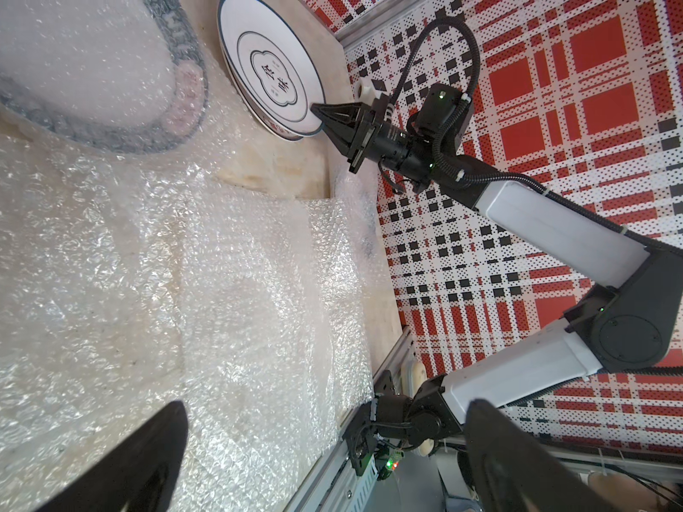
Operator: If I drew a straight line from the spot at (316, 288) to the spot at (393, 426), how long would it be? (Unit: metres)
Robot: 0.239 m.
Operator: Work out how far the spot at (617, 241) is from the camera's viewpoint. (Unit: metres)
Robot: 0.341 m.
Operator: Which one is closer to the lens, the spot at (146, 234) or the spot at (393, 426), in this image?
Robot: The spot at (146, 234).
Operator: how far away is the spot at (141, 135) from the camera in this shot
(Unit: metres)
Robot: 0.239 m.
